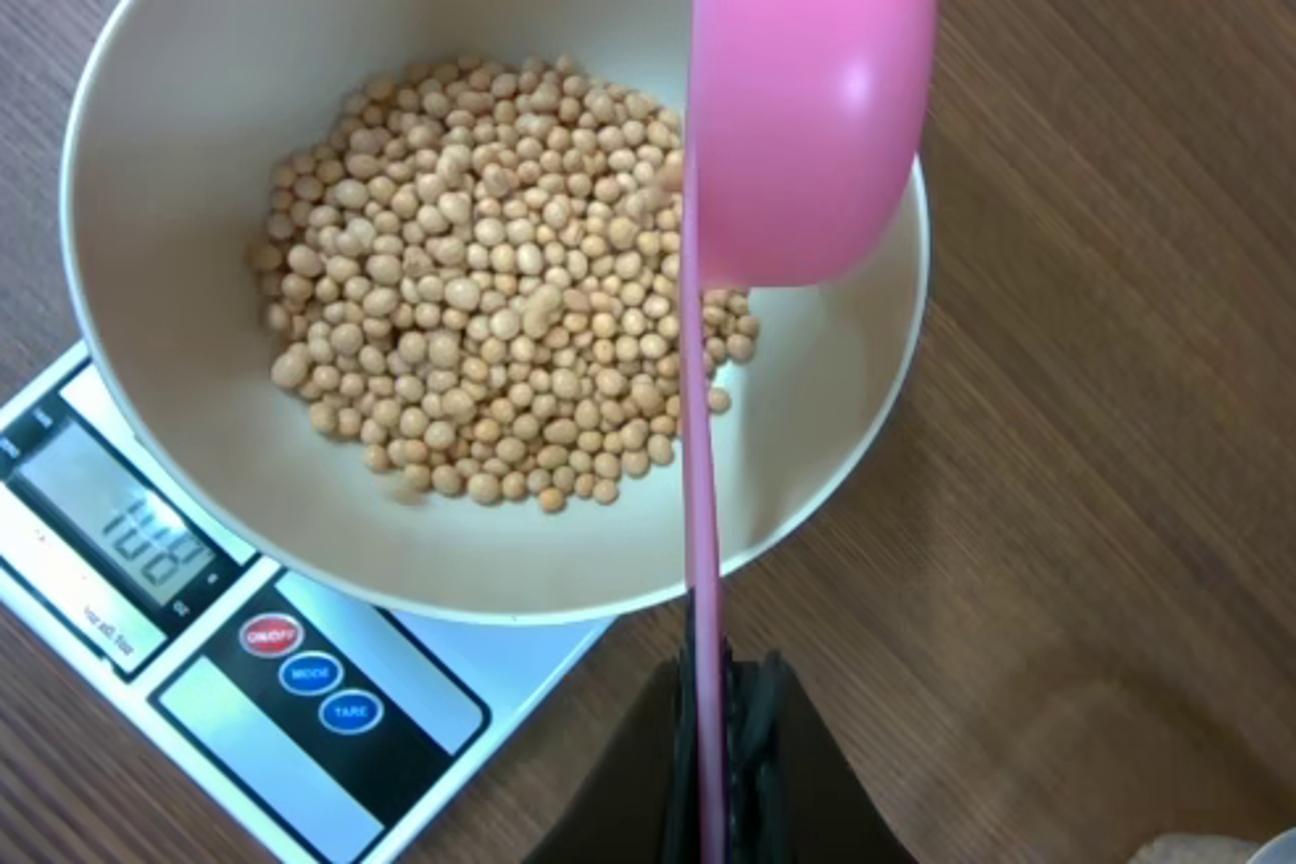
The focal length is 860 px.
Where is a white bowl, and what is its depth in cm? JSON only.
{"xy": [285, 3], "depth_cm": 18.7}
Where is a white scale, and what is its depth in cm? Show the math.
Pixel: (325, 704)
Edge pixels: (44, 375), (476, 769)
Size in the image = √((476 - 44)² + (769 - 375)²) = 585 px
Actual size ≈ 15.2 cm
Distance from the camera = focal length × actual size / size in the image = 860 × 15.2 / 585 = 22.3 cm
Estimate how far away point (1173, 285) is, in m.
0.326
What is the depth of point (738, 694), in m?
0.083
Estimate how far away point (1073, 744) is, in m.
0.281
